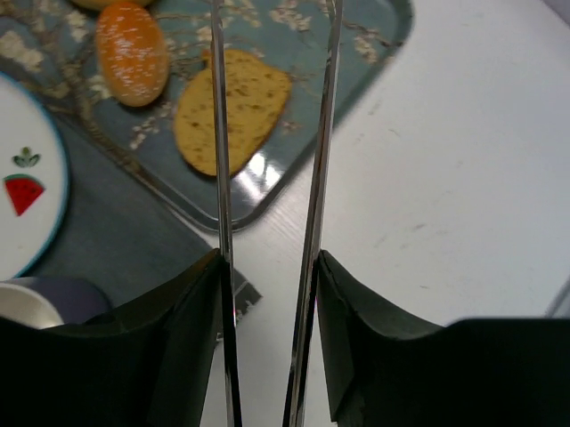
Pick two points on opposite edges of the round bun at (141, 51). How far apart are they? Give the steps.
Actual span ≈ 5.4 cm
Endpoints: (99, 61), (165, 46)
Span in the image = √((165 − 99)² + (61 − 46)²) = 68 px
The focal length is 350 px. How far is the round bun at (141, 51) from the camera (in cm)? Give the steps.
Distance from the camera = focal length × actual span ÷ span in the image = 350 × 5.4 ÷ 68 = 27.8 cm
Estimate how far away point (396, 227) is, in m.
0.35
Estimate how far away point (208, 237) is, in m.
0.31
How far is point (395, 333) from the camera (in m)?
0.07
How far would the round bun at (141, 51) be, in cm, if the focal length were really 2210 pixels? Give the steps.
Distance from the camera = focal length × actual span ÷ span in the image = 2210 × 5.4 ÷ 68 = 175.5 cm
